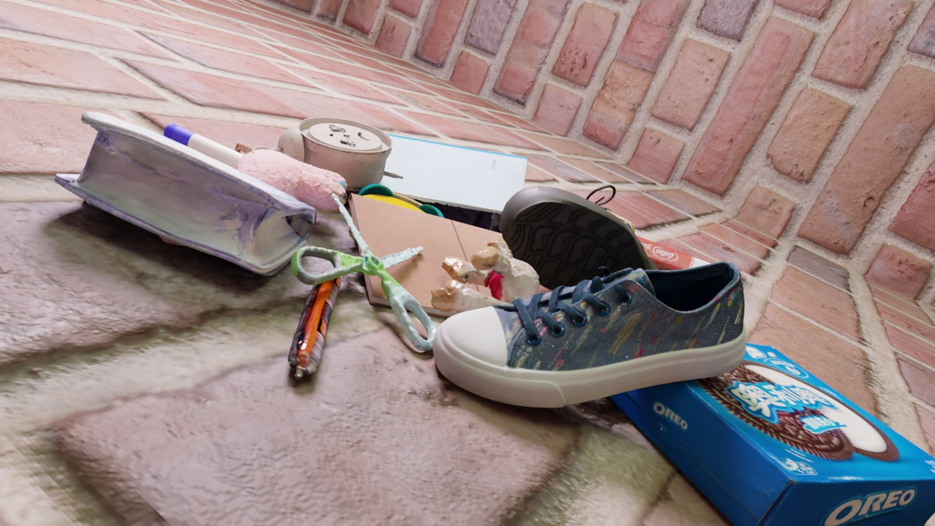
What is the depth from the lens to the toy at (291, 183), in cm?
62.3
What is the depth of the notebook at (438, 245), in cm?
62.5
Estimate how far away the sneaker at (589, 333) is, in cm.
47.7
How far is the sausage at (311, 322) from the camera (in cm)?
45.4
